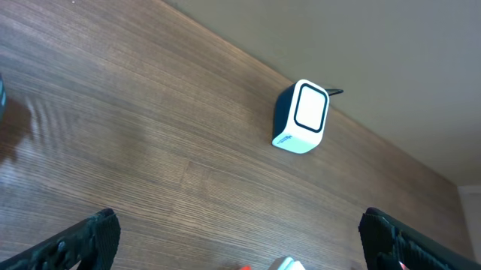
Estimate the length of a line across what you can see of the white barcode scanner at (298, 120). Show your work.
Physical size: about 13.8 cm
Edges: (286, 149), (315, 84)
Size in pixels = sqrt((315 - 286)^2 + (149 - 84)^2) = 71 px
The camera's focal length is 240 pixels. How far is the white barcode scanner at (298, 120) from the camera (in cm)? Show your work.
Distance from the camera = focal length * physical size / size in pixels = 240 * 13.8 / 71 = 46.6 cm
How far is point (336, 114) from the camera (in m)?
0.632
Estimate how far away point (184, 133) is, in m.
0.399
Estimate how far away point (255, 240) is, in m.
0.397
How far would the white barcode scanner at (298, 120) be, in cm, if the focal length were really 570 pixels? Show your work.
Distance from the camera = focal length * physical size / size in pixels = 570 * 13.8 / 71 = 110.8 cm
